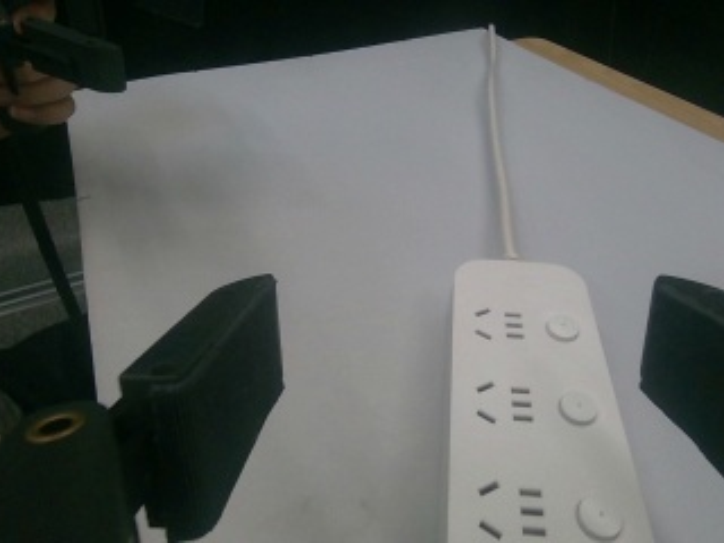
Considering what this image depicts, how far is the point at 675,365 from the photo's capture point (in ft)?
0.273

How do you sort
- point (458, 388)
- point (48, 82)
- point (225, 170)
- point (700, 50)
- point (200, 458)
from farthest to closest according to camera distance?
point (700, 50), point (225, 170), point (48, 82), point (458, 388), point (200, 458)

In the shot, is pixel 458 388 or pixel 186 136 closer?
pixel 458 388

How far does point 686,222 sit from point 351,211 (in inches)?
9.34

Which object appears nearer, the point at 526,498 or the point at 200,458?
the point at 200,458

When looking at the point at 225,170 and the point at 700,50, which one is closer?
the point at 225,170

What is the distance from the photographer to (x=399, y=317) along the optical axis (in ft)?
0.883

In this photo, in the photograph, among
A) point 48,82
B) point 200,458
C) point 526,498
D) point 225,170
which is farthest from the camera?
point 225,170

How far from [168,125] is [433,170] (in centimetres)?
23.8

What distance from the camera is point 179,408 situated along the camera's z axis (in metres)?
0.064

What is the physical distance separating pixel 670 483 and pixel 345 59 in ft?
1.726

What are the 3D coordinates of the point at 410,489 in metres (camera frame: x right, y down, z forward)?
(0.020, 0.089, 0.199)

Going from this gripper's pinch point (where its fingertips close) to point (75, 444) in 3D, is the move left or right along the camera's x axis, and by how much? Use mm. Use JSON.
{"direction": "left", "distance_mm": 51}

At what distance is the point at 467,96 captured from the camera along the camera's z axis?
49.5 centimetres

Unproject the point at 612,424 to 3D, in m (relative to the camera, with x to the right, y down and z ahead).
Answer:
(0.096, 0.059, 0.180)

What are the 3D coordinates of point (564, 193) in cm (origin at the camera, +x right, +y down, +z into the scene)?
(15.3, -5.9, 35.9)

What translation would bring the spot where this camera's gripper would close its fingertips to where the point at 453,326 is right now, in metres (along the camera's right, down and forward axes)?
(0.023, 0.019, 0.111)

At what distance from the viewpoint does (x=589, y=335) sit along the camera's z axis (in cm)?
21.4

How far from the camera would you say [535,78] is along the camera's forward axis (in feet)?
1.750

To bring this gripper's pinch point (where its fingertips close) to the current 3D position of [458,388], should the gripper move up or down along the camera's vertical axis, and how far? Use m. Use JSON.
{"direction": "down", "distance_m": 0.041}

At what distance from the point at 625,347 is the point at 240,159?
0.308m

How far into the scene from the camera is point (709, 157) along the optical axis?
39.0 cm

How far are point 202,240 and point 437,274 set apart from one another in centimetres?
15.1

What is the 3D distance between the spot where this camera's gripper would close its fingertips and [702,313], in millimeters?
51

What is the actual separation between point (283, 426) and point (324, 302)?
79 millimetres

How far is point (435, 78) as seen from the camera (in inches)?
21.03

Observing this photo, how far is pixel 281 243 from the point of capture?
321 mm
